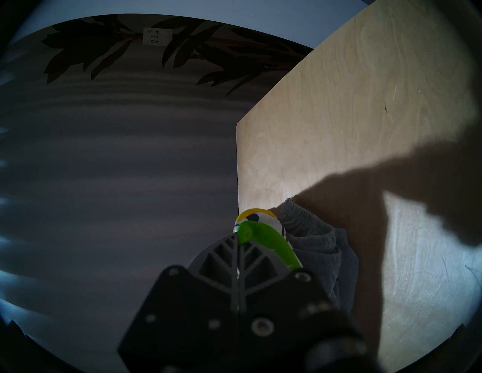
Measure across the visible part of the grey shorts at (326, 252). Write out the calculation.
Real span ~ 12.5 cm
Edges: (295, 203), (354, 295)
Span in pixels = sqrt((354 - 295)**2 + (295 - 203)**2) = 109 px
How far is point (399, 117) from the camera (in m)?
0.135
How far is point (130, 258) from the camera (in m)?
0.855
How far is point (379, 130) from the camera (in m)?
0.155
